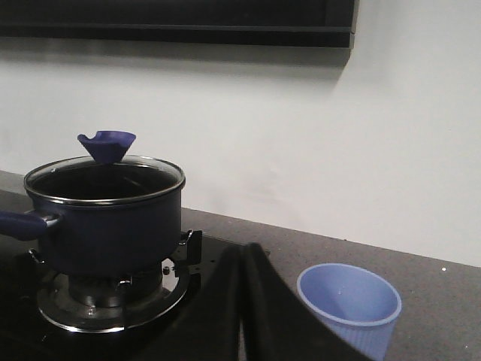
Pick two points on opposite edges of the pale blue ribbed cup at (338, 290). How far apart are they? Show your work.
Real span ≈ 8.4 cm
Edge pixels: (308, 268), (392, 330)
Span in pixels = √((392 - 308)² + (330 - 268)²) = 104 px
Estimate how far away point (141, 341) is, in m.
0.378
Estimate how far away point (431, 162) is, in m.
0.545
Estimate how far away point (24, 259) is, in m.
0.515
